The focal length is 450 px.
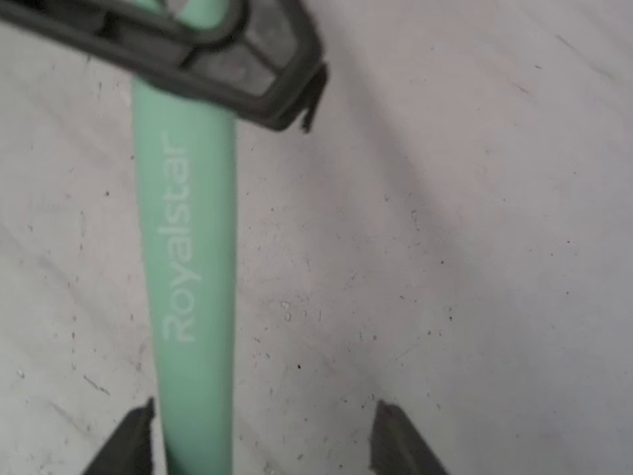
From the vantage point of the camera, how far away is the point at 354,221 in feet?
0.779

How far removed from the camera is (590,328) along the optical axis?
0.884ft

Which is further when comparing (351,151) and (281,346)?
(351,151)

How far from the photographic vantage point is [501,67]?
11.14 inches

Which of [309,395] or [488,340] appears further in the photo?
[488,340]

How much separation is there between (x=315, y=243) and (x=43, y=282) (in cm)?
12.7

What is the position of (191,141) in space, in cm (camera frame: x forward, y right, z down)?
(6.7, -2.0, -1.4)

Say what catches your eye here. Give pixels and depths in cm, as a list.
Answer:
- mint green handle (189, 227): 7.1 cm

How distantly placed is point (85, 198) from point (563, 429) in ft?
0.848

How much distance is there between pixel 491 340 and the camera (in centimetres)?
25.0

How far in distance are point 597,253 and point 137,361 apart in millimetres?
255

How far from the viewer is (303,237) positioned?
228mm

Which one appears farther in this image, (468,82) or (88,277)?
(468,82)

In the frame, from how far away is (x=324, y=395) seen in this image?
0.219 m

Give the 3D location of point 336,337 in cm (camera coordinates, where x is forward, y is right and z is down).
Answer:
(22.5, 0.8, 4.3)

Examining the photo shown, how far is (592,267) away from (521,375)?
0.076 m

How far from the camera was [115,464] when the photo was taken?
0.077 meters

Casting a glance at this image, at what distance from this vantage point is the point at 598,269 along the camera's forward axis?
0.911ft
